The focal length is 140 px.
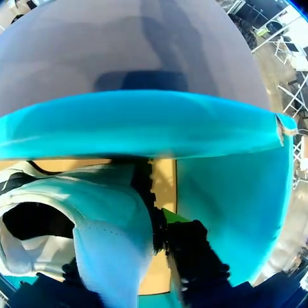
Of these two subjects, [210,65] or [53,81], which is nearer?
[53,81]

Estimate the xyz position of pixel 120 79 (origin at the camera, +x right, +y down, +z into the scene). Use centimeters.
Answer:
(-4.3, -10.2, 16.0)

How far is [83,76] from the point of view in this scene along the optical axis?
152 millimetres

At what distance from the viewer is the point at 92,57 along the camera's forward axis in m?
0.153

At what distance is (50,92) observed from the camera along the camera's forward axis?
0.475 ft

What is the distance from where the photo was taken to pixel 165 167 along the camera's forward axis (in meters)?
0.161

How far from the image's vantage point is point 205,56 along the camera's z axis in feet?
0.586

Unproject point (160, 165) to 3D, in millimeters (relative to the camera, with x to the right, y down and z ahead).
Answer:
(8, 13, 160)

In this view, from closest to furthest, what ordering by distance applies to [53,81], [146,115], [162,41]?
[146,115] < [53,81] < [162,41]

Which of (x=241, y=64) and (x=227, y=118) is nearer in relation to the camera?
(x=227, y=118)

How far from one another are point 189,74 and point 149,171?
152 millimetres

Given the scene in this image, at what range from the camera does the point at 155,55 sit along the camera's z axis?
16.6cm

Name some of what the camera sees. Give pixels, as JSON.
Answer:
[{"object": "white shoe", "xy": [89, 218]}]

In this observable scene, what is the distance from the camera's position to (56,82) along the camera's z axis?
14.6 centimetres

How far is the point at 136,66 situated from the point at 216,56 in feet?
0.508

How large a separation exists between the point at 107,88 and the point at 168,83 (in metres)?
0.084

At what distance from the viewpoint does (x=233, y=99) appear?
184mm

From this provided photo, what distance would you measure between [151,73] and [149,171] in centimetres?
13.2
